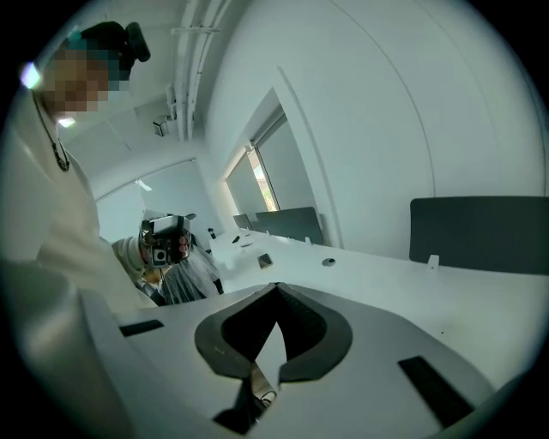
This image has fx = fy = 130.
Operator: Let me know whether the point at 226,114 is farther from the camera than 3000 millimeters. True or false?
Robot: false
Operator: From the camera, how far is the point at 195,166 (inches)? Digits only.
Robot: 86.0
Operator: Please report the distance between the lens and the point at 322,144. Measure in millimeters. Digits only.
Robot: 571
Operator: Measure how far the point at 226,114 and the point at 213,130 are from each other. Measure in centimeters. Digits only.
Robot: 68.9
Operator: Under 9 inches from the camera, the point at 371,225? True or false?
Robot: false
